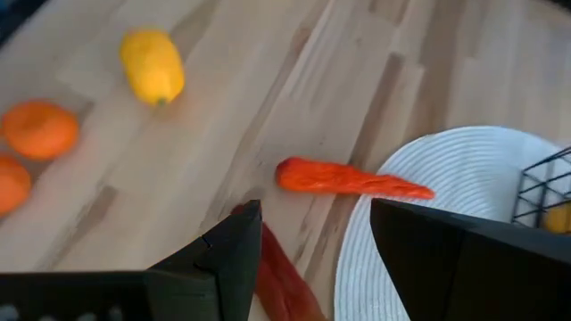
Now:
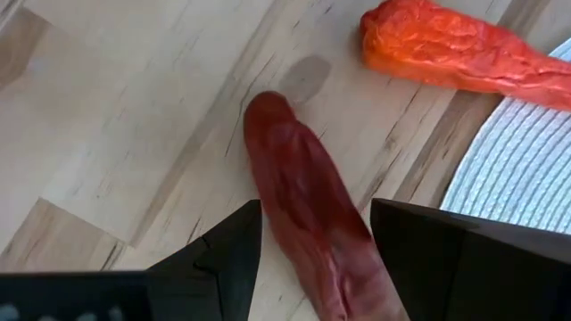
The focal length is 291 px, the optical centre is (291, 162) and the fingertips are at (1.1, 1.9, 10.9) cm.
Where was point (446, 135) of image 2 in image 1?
[334, 219]
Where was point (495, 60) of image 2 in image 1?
[344, 179]
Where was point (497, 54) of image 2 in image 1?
[344, 176]
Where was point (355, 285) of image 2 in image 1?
[293, 301]
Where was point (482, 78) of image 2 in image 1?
[340, 189]
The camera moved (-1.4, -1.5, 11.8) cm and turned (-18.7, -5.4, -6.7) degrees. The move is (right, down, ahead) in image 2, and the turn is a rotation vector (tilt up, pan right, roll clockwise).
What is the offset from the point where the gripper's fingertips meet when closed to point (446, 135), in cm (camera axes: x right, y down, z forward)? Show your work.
In image 1: (334, 219)
Lens distortion: small
Corrected for the turn = (334, 219) rotated by (18.7, 5.4, 6.7) degrees = (360, 130)
Shift in x = 360 - 446 = -86 px
Pixels from centre = 360 - 291 = 69 px
Depth = (focal length · move right - pixels from centre · move ahead) / shift = (291 · (-1.4) - 69 · 11.8) / (-86) = (-407.4 - 814.2) / (-86) = -1221.6 / (-86) = 14.2 cm
Right of the camera = (x - centre x) · depth / focal length = (446 - 291) · 14.2 / 291 = 7.6 cm
Down from the camera = (y - centre y) · depth / focal length = (135 - 162) · 14.2 / 291 = -1.3 cm
Offset = (right, down, depth) - fingertips = (7.6, -1.3, 14.2) - (1.1, 1.9, 10.9) = (6.5, -3.2, 3.3) cm
Between the fingers? no
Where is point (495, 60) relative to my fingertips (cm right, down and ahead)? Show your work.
In image 1: (344, 179)
Lens distortion: small
Corrected for the turn = (344, 179) rotated by (18.7, 5.4, 6.7) degrees = (379, 90)
Shift in x = 379 - 495 = -116 px
Pixels from centre = 379 - 291 = 88 px
Depth = (focal length · move right - pixels from centre · move ahead) / shift = (291 · (-1.4) - 88 · 11.8) / (-116) = (-407.4 - 1038.4) / (-116) = -1445.8 / (-116) = 12.5 cm
Right of the camera = (x - centre x) · depth / focal length = (495 - 291) · 12.5 / 291 = 8.8 cm
Down from the camera = (y - centre y) · depth / focal length = (60 - 162) · 12.5 / 291 = -4.4 cm
Offset = (right, down, depth) - fingertips = (8.8, -4.4, 12.5) - (1.1, 1.9, 10.9) = (7.7, -6.3, 1.6) cm
Between the fingers? no
